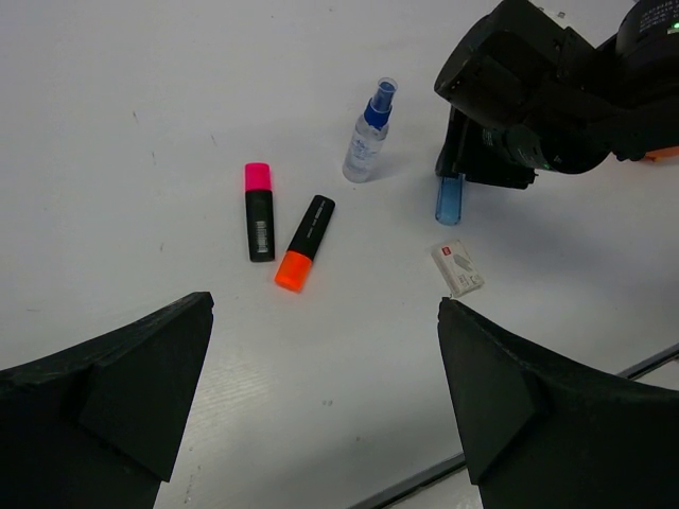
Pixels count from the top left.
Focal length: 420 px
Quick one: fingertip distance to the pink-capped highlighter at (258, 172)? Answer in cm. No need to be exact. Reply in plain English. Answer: 30 centimeters away.
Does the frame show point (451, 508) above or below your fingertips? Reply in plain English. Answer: In the frame, point (451, 508) is below the fingertips.
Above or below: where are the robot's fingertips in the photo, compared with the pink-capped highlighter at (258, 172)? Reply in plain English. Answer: In the photo, the robot's fingertips are below the pink-capped highlighter at (258, 172).
